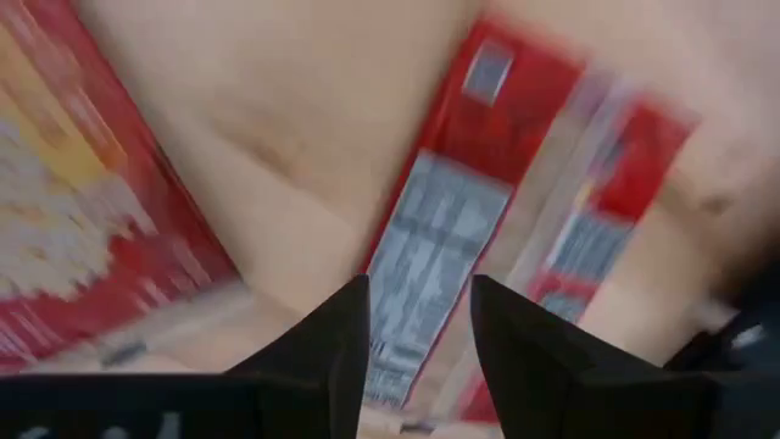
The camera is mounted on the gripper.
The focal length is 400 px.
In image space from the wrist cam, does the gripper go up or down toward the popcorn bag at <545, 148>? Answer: Up
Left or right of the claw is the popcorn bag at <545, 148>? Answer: Right
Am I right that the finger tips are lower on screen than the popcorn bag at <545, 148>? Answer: Yes
